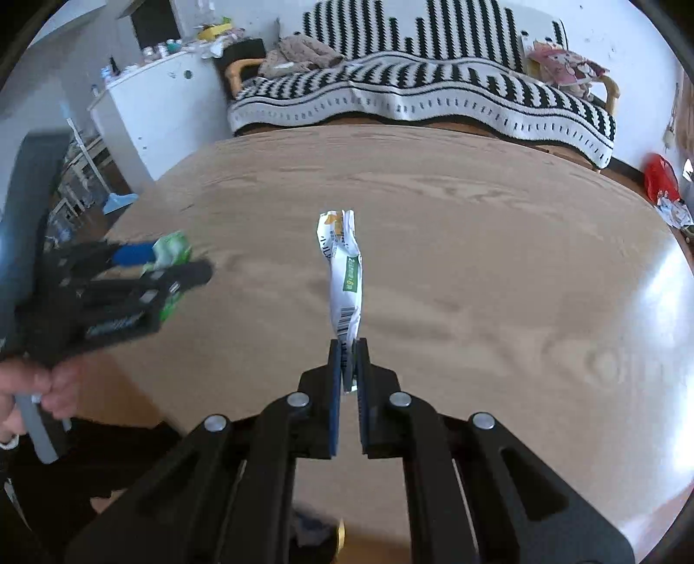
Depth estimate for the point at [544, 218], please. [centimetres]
About 24.2 centimetres

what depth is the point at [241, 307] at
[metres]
About 0.231 metres

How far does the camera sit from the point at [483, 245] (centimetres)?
About 23.2 centimetres

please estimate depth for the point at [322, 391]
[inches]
About 3.2 inches

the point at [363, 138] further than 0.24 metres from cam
Yes

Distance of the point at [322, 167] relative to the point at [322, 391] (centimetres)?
About 34.6 centimetres

